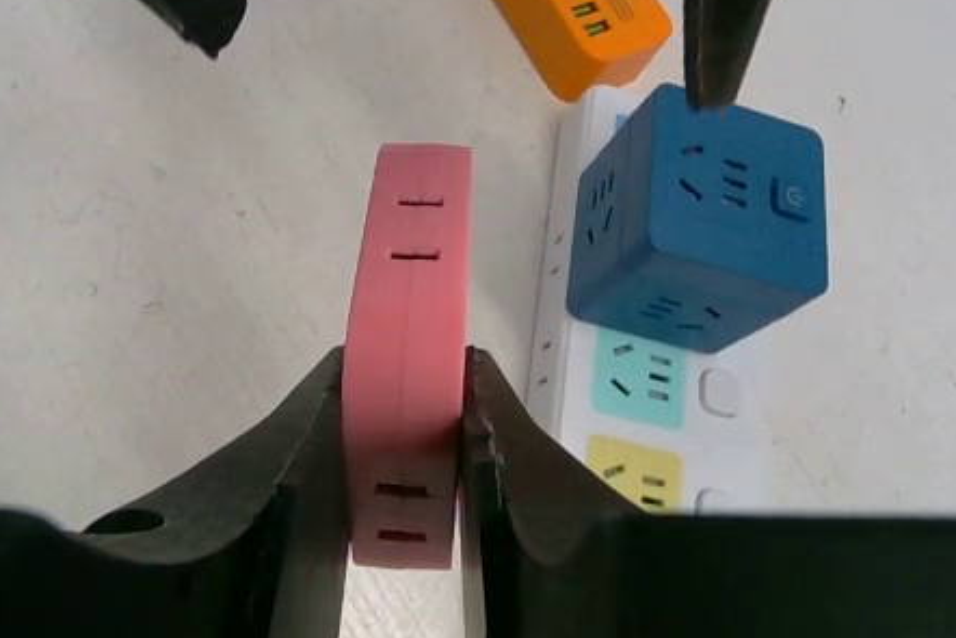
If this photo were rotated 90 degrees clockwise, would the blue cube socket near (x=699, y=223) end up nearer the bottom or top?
bottom
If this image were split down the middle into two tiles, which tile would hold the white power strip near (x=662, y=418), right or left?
right
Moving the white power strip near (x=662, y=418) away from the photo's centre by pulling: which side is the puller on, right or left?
right
